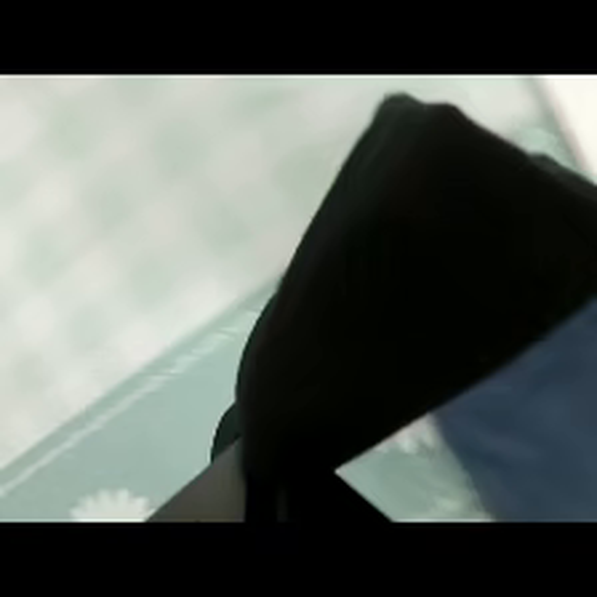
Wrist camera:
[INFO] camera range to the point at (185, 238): 55 cm
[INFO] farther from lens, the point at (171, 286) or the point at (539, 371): The point at (171, 286)
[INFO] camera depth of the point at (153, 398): 59 cm
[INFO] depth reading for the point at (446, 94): 47 cm
